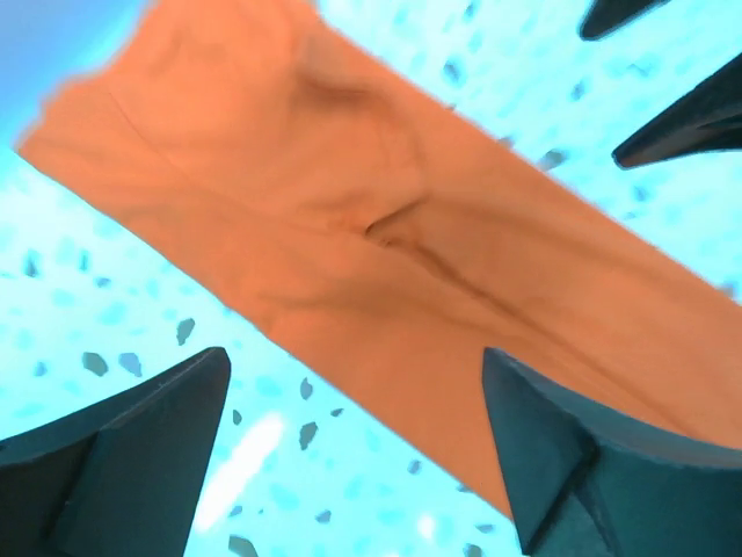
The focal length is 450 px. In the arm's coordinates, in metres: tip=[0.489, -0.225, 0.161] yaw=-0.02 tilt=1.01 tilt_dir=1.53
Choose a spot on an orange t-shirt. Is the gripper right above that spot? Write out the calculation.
Orange t-shirt: at (385, 240)
Where the gripper would land: (353, 358)
Offset right in the picture ≈ 0.019 m
Offset up in the picture ≈ 0.078 m
Picture right, in the arm's axes = (cos(yaw), sin(yaw)) = (cos(-0.02), sin(-0.02)) = (1.000, -0.020)
Picture up, in the arm's axes = (-sin(yaw), cos(yaw)) = (0.020, 1.000)
Move = offset right × picture right + offset up × picture up = 0.019 × (1.000, -0.020) + 0.078 × (0.020, 1.000) = (0.021, 0.078) m
Goal = tip + move = (0.489, -0.225) + (0.021, 0.078) = (0.510, -0.147) m
Distance to move = √(0.021² + 0.078²) = 0.081 m
Lined up (within 0.02 m)? 0.081 ≥ 0.02, so no
